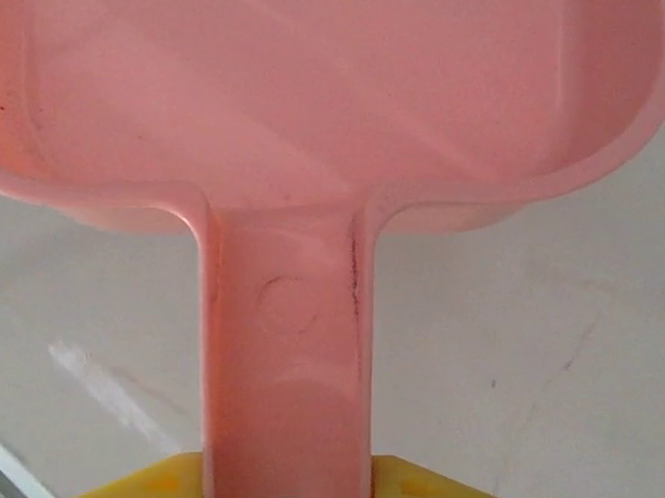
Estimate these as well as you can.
I'd like the distance from the camera to the point at [430, 476]. Round it.
Answer:
8cm
Would you say the dustpan at [288, 71] sits under 7cm away from the camera? Write 1 for yes and 0 for no.
Answer:
0
How far is it from the point at [529, 113] over to the point at [176, 88]? Round it.
Answer:
8cm
Compared with the point at [529, 113], is the point at [350, 470] closer to the camera? Write 1 for yes and 0 for no.
Answer:
1
Give the depth of the point at [585, 476] relative to the camera. Round it.
Answer:
24cm
Find the distance between the point at [85, 58] and the camera. Round it.
Answer:
12cm
Length of the straight line joining the point at [225, 477] and the dustpan at [288, 71]? Round it.
Answer:
9cm
Looking at this photo, what's the depth of the point at [225, 477]? Round it.
Answer:
8cm
